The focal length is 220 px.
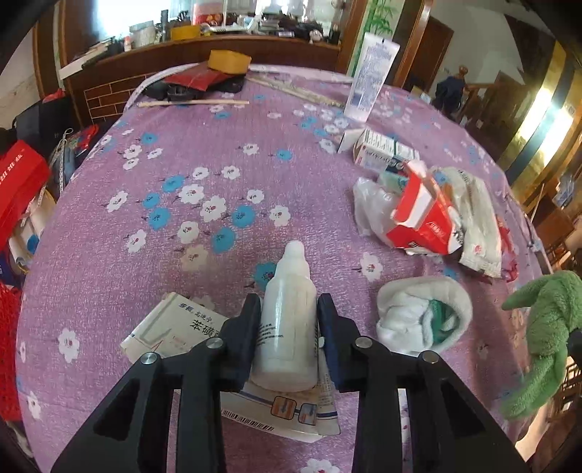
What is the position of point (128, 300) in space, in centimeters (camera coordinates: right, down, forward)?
(-11.3, 4.1, 12.3)

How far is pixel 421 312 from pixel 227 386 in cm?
11.6

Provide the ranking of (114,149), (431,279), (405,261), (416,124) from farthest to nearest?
(416,124) → (114,149) → (405,261) → (431,279)

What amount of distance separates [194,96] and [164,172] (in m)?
0.178

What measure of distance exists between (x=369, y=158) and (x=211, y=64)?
0.310 m

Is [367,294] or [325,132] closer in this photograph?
[367,294]

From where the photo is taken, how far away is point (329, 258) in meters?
0.168

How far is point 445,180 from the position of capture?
199 millimetres

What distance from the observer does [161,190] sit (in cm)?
18.0

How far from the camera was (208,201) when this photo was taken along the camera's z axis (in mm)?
181

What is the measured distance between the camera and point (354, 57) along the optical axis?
0.696 m

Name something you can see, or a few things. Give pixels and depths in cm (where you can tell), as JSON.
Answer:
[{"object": "white balled-up sock", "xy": [418, 312], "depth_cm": 11.7}, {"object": "tall tube", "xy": [370, 76], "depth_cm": 26.5}, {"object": "flattened medicine box", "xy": [174, 327]}, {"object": "white plastic bottle", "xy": [287, 320], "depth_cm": 9.9}, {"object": "red carton", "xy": [422, 218], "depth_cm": 14.7}, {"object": "small box", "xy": [382, 155], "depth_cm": 22.5}]

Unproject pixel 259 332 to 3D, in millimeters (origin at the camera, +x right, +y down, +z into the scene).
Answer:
(-14, 43, 99)

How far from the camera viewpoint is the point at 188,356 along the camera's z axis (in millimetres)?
67

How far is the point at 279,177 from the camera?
211 mm

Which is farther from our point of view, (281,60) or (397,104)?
(281,60)

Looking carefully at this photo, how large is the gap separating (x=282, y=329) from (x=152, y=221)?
0.460ft

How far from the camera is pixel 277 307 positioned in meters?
0.104
